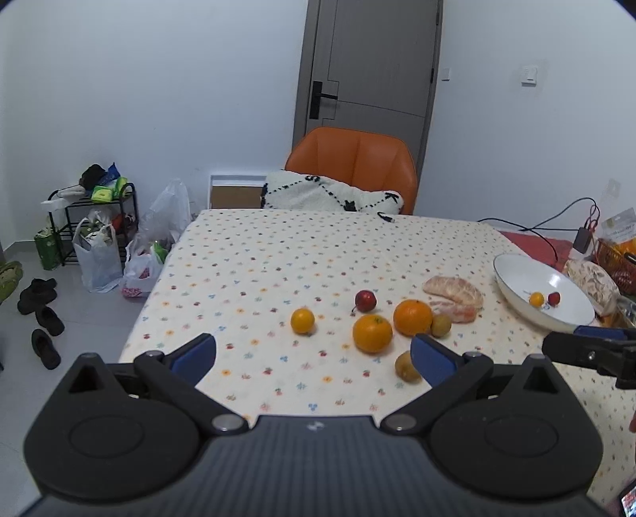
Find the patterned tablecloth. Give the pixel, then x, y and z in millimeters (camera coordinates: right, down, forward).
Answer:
(278, 255), at (-54, -16, 441)

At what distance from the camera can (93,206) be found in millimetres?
1461

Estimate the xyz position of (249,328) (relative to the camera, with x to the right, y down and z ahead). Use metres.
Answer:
(-0.067, 0.065, 0.297)

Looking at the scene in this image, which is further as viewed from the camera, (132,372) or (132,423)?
(132,372)

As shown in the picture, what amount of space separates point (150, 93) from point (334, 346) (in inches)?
72.44

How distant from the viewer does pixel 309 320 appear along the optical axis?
11.56 inches

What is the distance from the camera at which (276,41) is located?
1.351 m

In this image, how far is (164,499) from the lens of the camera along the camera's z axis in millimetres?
33

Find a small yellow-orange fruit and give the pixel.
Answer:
(303, 320)

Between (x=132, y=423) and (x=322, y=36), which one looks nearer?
(x=132, y=423)

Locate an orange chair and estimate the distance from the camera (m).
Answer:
[351, 169], 1.073 m

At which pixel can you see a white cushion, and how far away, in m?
[329,194], 0.967 m

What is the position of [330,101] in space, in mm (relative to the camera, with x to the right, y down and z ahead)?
(96, -991, 1587)

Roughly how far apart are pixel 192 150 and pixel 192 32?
0.771 metres

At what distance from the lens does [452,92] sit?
1.444m

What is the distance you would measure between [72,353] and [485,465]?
5.261 ft

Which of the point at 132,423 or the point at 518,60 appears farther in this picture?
the point at 518,60

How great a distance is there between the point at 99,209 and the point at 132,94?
74.2cm

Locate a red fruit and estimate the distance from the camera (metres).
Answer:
(365,300), 0.333 metres

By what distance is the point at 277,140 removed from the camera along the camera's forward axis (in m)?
1.671

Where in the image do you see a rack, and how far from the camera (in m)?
(91,214), 1.435 m

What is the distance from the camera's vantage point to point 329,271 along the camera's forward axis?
41.5 centimetres

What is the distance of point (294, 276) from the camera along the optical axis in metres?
0.394
